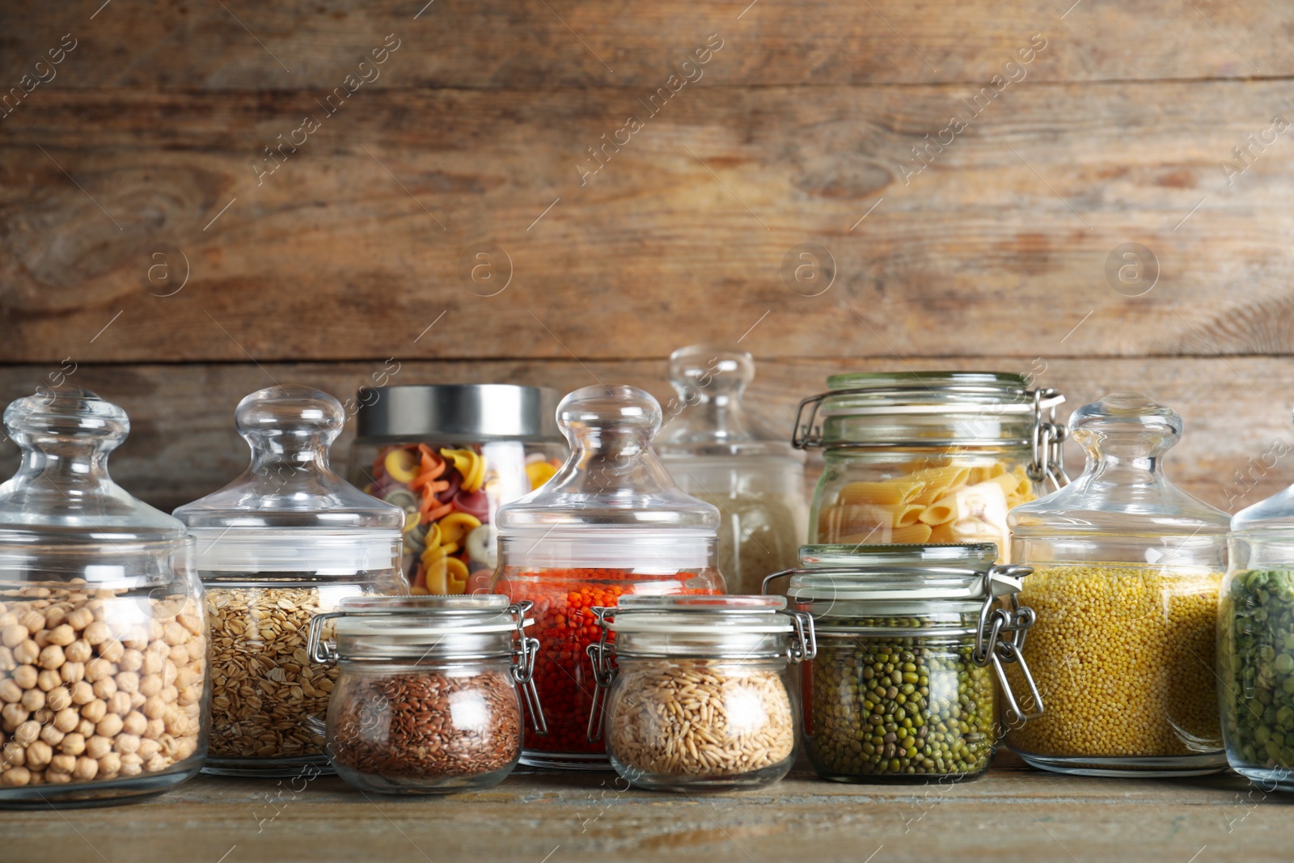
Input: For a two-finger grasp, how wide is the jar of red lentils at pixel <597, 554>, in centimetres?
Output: In reality, the jar of red lentils at pixel <597, 554> is 10.6 centimeters wide.
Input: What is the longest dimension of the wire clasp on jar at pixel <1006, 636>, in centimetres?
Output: End to end, the wire clasp on jar at pixel <1006, 636> spans about 6.9 centimeters.
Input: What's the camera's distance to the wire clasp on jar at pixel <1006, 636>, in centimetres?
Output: The photo places the wire clasp on jar at pixel <1006, 636> at a depth of 80.7 centimeters.
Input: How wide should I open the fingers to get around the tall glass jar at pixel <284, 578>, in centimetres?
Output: The breadth of the tall glass jar at pixel <284, 578> is about 9.6 centimeters.
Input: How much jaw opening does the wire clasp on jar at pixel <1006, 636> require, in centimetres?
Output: The span of the wire clasp on jar at pixel <1006, 636> from edge to edge is 2.4 centimeters.
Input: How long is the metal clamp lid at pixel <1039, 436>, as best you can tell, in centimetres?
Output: The longest side of the metal clamp lid at pixel <1039, 436> is approximately 14.1 centimeters.
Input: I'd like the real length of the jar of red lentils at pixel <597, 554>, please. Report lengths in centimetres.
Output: The real-world length of the jar of red lentils at pixel <597, 554> comes to approximately 17.9 centimeters.
